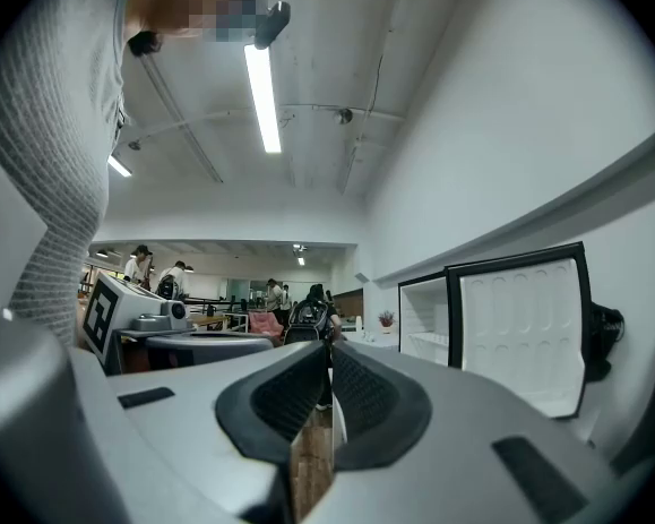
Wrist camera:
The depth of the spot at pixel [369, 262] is 2.74 m.
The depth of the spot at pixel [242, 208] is 2.75 m.
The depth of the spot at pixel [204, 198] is 2.71 m.
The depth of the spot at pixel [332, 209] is 2.90 m.
